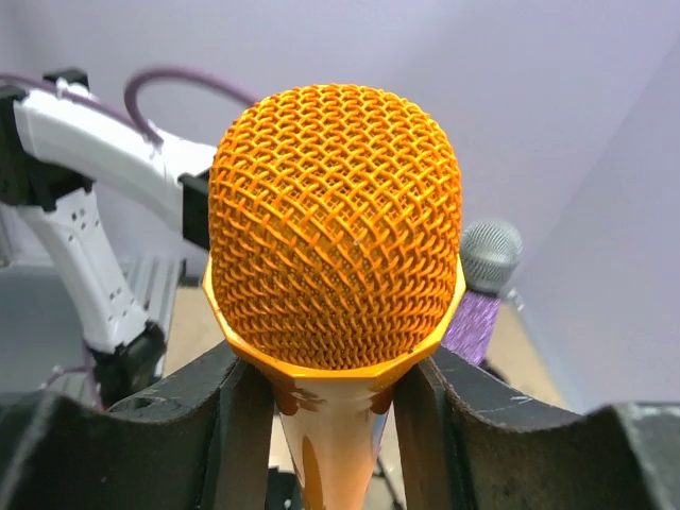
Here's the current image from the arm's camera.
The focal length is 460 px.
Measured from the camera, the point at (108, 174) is 397mm away.
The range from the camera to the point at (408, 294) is 74mm.
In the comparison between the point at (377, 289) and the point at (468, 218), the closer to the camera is the point at (377, 289).
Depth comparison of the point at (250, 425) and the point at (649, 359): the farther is the point at (649, 359).
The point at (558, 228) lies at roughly 957mm from the camera.
